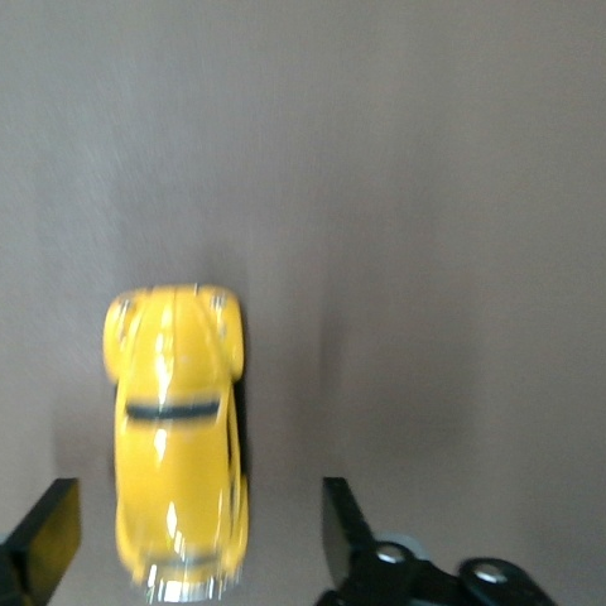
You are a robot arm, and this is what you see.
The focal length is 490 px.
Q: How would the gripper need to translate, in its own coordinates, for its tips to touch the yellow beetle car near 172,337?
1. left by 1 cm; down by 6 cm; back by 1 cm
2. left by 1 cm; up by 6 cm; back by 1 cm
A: 2
